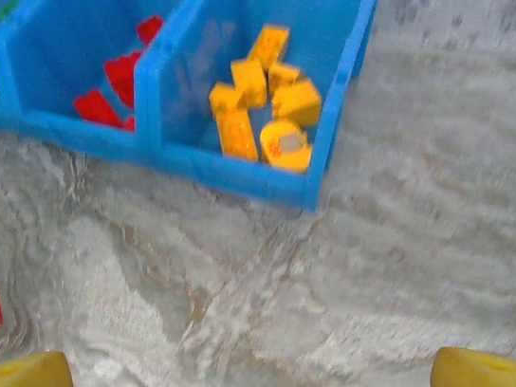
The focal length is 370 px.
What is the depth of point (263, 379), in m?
0.28
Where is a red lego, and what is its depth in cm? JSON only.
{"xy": [148, 28], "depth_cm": 45.2}
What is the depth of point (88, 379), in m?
0.29
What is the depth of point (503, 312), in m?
0.29
